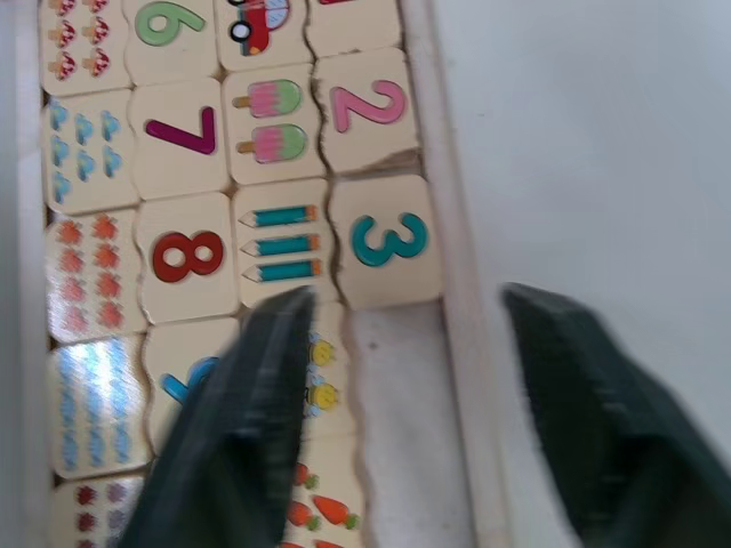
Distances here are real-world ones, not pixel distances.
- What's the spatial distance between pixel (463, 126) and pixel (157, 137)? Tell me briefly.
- 0.091 meters
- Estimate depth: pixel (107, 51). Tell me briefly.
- 0.136 meters or so.
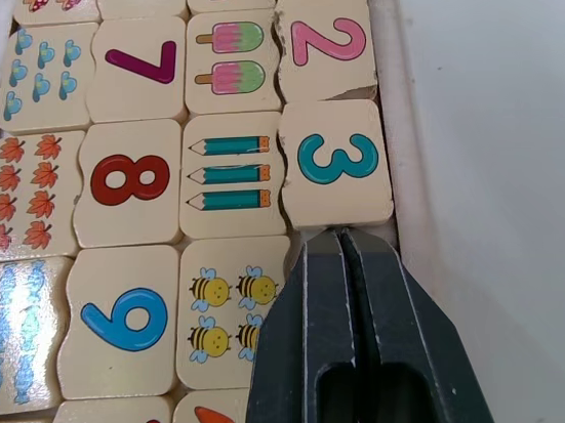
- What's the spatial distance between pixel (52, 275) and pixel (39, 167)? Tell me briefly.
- 0.031 meters
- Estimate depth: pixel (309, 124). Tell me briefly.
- 0.110 meters or so.
